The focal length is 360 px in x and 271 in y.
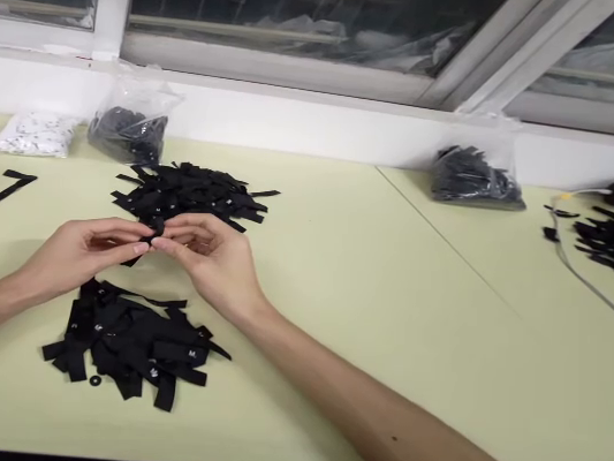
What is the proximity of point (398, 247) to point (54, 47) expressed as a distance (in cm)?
70.3

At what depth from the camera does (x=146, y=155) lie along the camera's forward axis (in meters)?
0.52

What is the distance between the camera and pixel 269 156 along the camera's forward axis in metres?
0.73

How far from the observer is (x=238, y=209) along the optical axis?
528 mm

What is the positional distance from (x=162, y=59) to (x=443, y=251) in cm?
61.1

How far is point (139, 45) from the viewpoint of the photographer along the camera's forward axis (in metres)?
0.54

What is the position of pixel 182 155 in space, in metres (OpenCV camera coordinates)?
(-0.200, -0.164, 0.601)

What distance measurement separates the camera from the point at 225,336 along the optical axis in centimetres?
39.6

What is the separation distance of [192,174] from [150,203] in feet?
0.35

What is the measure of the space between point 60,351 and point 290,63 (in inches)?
27.57

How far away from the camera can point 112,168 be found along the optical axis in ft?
1.62

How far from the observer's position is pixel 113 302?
0.35 metres

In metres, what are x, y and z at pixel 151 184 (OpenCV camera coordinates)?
(-0.210, -0.079, 0.493)

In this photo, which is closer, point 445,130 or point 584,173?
point 445,130

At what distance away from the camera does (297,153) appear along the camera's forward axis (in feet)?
2.57

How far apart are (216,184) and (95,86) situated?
1.108 ft

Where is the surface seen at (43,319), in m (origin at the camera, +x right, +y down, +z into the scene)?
(-0.237, 0.120, 0.311)

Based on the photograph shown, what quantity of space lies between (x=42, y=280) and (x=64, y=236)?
0.175 ft

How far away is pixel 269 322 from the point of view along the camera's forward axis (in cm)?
35.9
